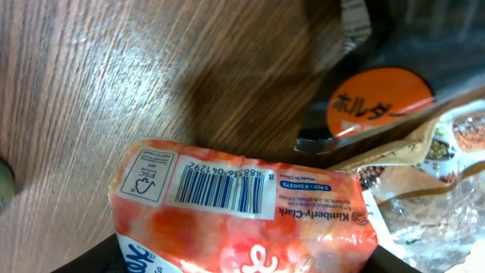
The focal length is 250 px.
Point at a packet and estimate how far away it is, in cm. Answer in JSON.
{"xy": [220, 211], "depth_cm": 6.6}
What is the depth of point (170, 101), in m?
0.095
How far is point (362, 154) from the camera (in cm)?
9.5
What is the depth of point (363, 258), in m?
0.065
